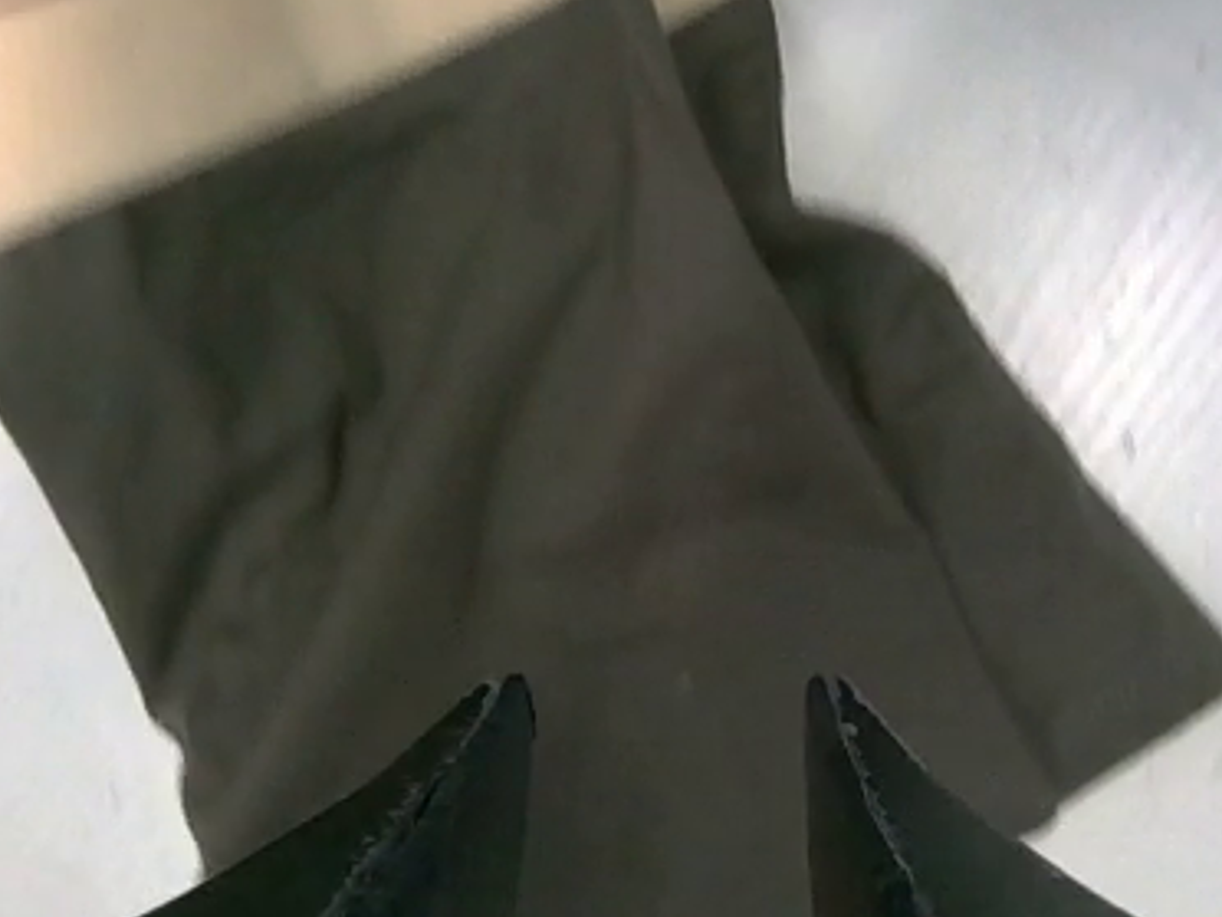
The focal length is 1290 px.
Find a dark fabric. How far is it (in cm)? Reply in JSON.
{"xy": [441, 392], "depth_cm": 22.7}
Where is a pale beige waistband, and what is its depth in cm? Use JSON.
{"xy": [60, 70], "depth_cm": 21.6}
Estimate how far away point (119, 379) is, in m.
0.224
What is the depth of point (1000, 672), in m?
0.238
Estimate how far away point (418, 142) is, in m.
0.226
